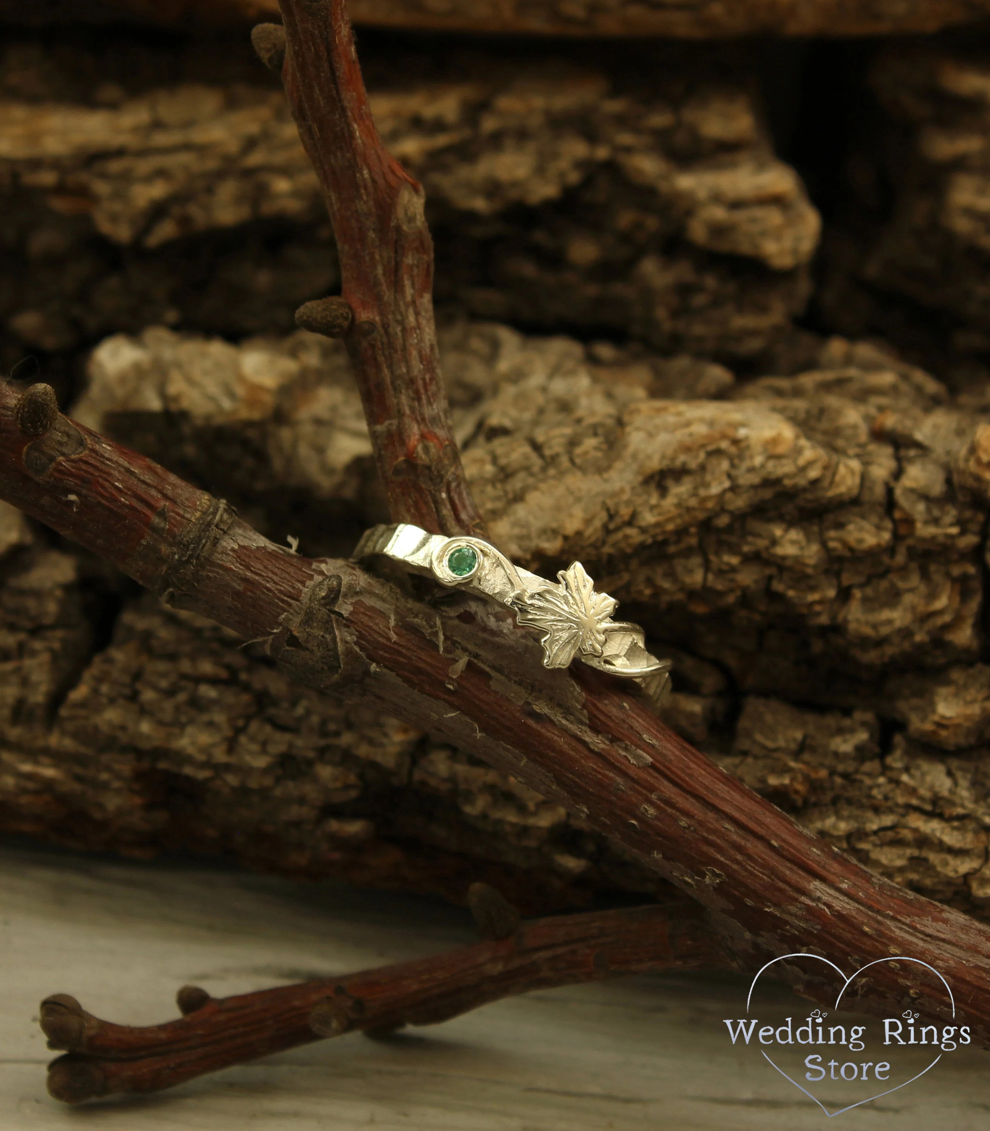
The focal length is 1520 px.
### To pick up the thin branch at pixel (363, 1001), how wide is it across, in cm?
0.4 centimeters

### Which is larger in absolute terms, the silver ring at pixel (531, 602) or the thin branch at pixel (363, 1001)?
the thin branch

### For this image, determine the depth of the silver ring at pixel (531, 602). (in cm)
9.5 centimeters

### Estimate how far the maple leaf detail on ring at pixel (569, 616) lies from the thin branch at pixel (363, 1001) in the physical scene. (in cm)
3.4 centimeters

